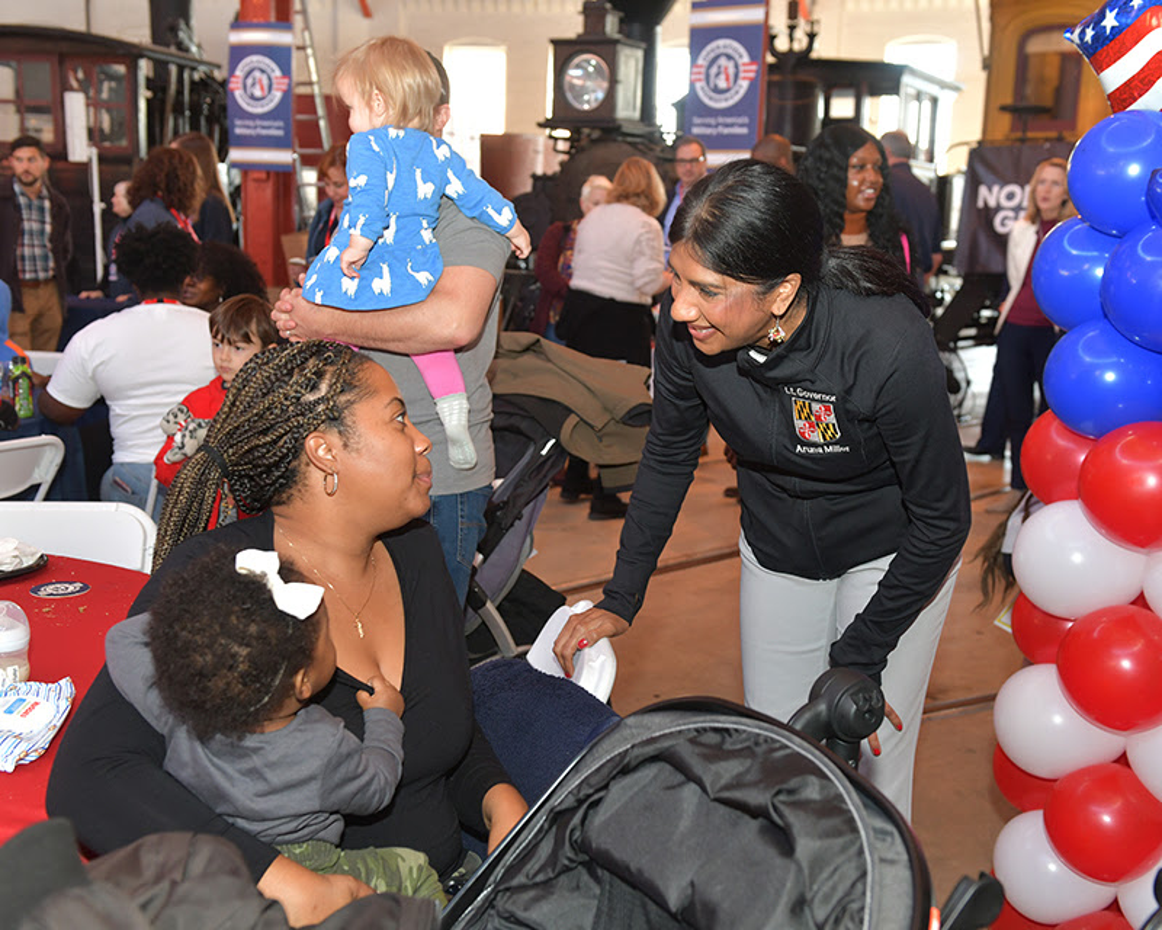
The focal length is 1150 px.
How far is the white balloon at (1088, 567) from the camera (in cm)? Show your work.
Edge pixels: (1027, 519), (1131, 601)
Real size ~ 25.4 cm
Size in pixels = sqrt((1131 - 1027)**2 + (601 - 519)**2) = 132 px
Depth = focal length * real size / size in pixels = 1150 * 25.4 / 132 = 221.3 cm
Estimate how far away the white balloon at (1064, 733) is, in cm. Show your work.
Edge pixels: (1018, 670), (1108, 762)
Real size ~ 24.9 cm
Size in pixels = sqrt((1108 - 1018)**2 + (762 - 670)**2) = 129 px
Depth = focal length * real size / size in pixels = 1150 * 24.9 / 129 = 222.0 cm
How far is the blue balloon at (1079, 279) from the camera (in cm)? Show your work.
Edge pixels: (1073, 217), (1073, 328)
Real size ~ 22.0 cm
Size in pixels = 328 - 217 = 111 px
Depth = focal length * real size / size in pixels = 1150 * 22.0 / 111 = 227.9 cm
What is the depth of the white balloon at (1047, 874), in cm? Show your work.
Edge pixels: (1012, 818), (1102, 909)
Real size ~ 24.7 cm
Size in pixels = sqrt((1102 - 1012)**2 + (909 - 818)**2) = 128 px
Depth = focal length * real size / size in pixels = 1150 * 24.7 / 128 = 221.9 cm
